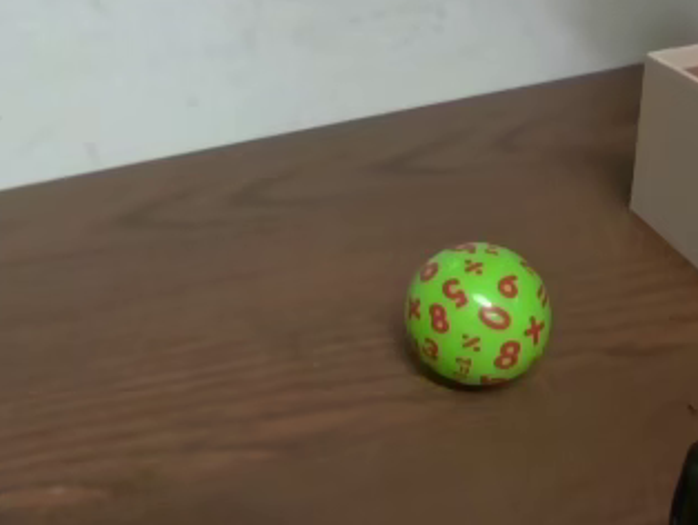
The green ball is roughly 2.5 in across.
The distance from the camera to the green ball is 12.1 in.
